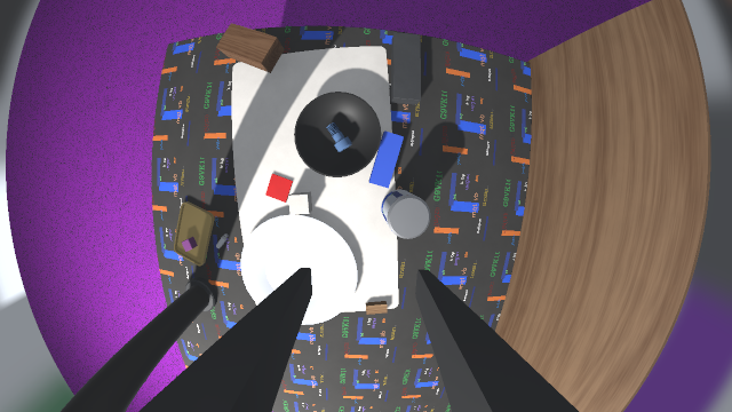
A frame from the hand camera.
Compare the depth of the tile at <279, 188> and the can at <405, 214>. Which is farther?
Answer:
tile
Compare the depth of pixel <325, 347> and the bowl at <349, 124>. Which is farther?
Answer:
pixel <325, 347>
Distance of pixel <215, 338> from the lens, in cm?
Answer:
57.1
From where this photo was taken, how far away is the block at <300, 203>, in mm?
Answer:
484
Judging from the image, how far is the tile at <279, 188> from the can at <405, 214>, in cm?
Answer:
26.1
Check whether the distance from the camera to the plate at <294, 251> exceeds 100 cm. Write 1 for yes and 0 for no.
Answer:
0
